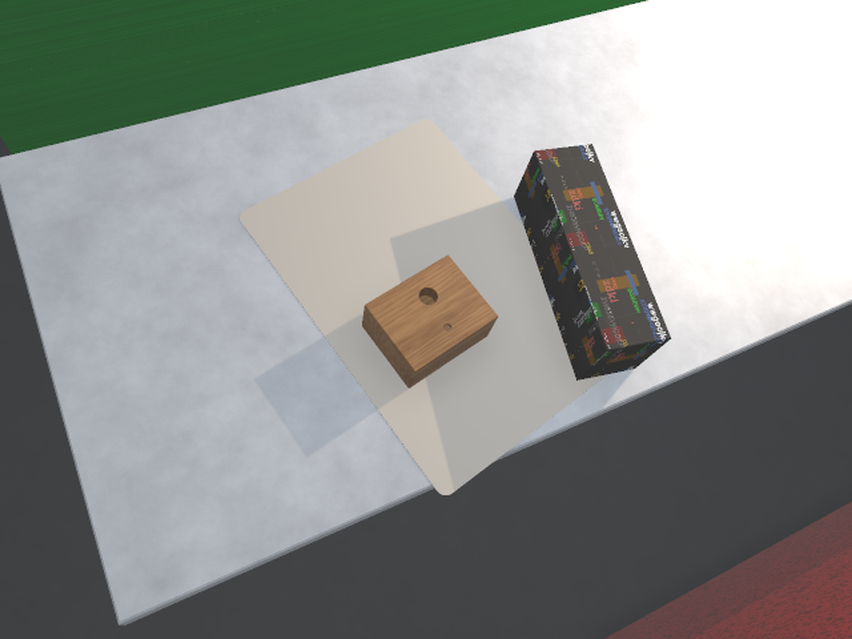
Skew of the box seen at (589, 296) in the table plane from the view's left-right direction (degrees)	76
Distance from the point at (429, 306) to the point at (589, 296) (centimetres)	16
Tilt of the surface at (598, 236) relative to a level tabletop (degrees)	0
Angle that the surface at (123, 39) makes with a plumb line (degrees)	0
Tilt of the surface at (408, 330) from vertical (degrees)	90
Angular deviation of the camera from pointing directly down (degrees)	25
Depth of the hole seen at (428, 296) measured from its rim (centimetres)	2
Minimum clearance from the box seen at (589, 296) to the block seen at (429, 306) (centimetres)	8
